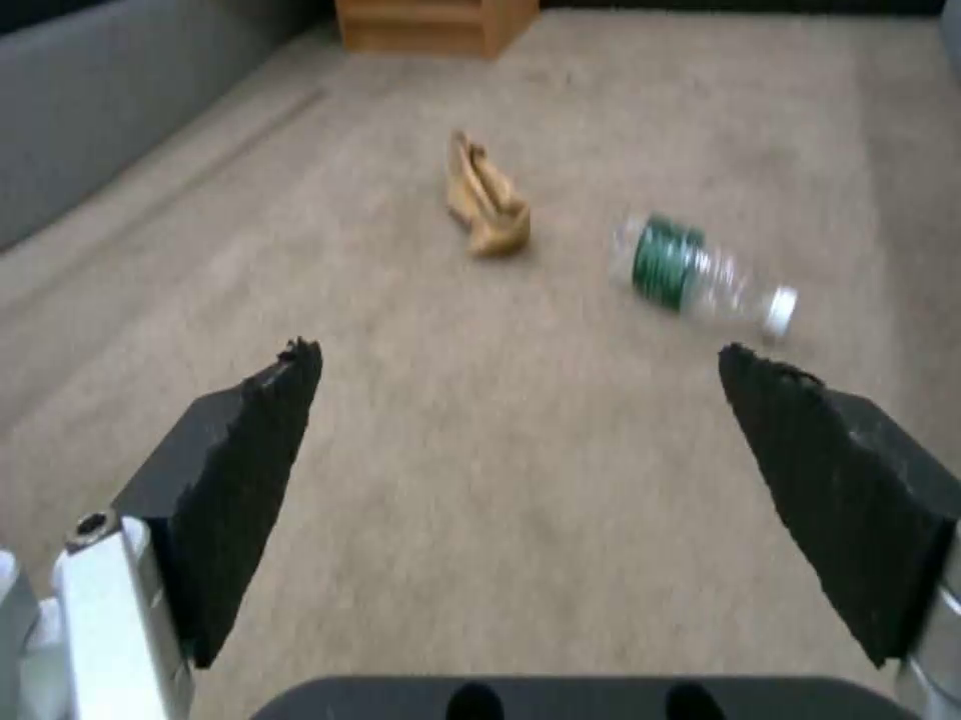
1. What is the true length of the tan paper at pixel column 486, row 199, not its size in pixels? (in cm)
About 16.9 cm
